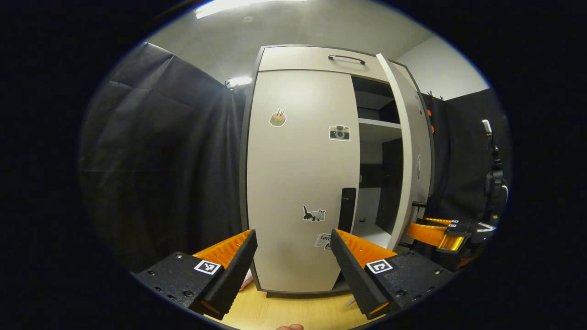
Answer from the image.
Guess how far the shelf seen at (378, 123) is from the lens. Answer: Roughly 33.9 cm from the viewpoint.
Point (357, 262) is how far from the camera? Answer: Around 7.3 cm.
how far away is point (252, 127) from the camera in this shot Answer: I'd estimate 30.2 cm.
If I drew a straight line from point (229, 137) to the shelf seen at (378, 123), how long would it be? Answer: About 100.6 cm.
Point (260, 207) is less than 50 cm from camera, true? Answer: Yep.
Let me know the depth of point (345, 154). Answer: Roughly 30.1 cm from the viewpoint.
